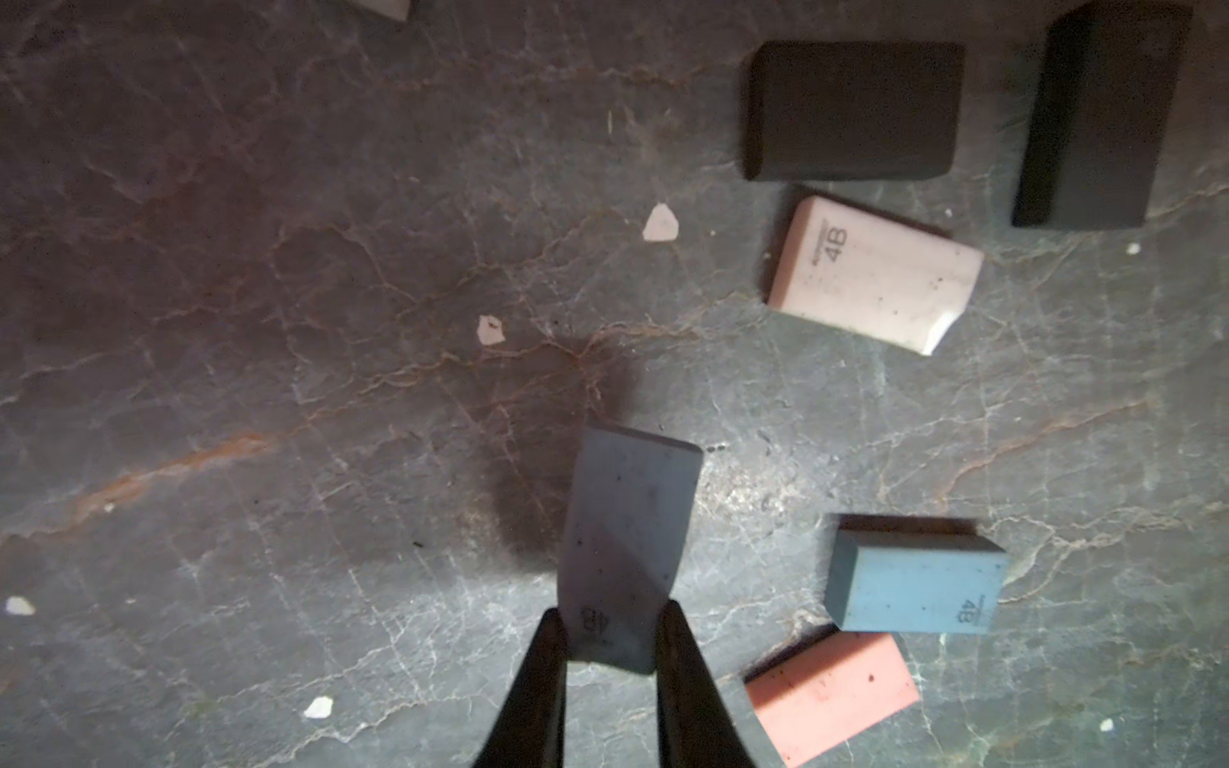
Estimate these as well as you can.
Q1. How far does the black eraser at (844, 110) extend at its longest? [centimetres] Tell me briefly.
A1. Approximately 4.6 cm.

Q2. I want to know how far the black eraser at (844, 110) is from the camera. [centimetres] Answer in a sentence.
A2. I'd say 9.3 cm.

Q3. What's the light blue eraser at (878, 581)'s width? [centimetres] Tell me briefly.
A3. Probably around 2.6 cm.

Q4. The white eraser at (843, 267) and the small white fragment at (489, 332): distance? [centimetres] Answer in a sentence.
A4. That's roughly 8.5 cm.

